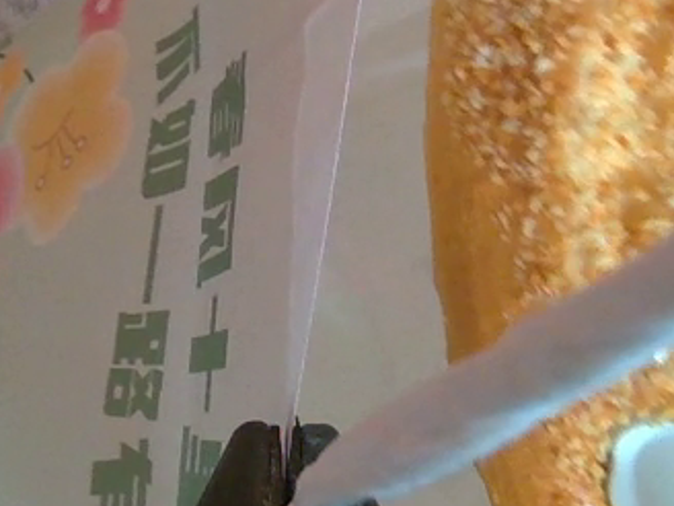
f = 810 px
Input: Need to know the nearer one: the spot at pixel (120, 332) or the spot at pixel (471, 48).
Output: The spot at pixel (471, 48).
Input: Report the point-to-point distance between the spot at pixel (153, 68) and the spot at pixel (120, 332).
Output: 60 millimetres.
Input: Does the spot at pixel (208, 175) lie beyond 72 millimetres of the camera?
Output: Yes.
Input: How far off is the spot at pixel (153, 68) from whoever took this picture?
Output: 176 millimetres.
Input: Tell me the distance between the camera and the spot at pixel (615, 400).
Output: 129 millimetres.
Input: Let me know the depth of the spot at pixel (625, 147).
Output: 131 millimetres.
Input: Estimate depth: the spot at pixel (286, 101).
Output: 136 millimetres.
